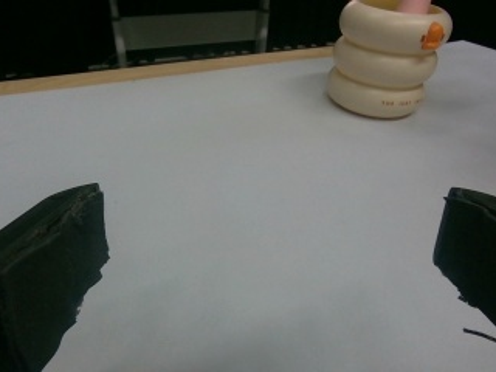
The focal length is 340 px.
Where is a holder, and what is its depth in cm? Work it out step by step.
Position in the image: (385, 65)
Opposite edges: (335, 46), (436, 66)
Size in pixels = √((436 - 335)² + (66 - 46)²) = 103 px
Actual size ≈ 9.7 cm
Distance from the camera = focal length · actual size / size in pixels = 340 · 9.7 / 103 = 32.0 cm
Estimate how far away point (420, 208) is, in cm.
24.2
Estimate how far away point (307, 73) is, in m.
0.440
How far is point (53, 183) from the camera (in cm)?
24.3
